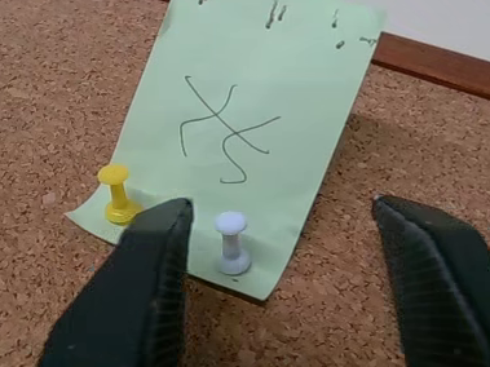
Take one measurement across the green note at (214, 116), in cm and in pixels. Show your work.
Actual size ≈ 5.0 cm
Opposite edges: (138, 87), (329, 161)
Size in the image = sqrt((329 - 138)^2 + (161 - 87)^2) = 205 px
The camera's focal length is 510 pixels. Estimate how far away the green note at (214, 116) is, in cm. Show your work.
Distance from the camera = focal length * actual size / size in the image = 510 * 5.0 / 205 = 12.4 cm
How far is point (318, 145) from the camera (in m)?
0.117
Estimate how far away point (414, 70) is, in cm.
16.1
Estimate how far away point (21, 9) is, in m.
0.186
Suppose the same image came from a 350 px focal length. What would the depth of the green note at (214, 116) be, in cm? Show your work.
Distance from the camera = focal length * actual size / size in the image = 350 * 5.0 / 205 = 8.5 cm
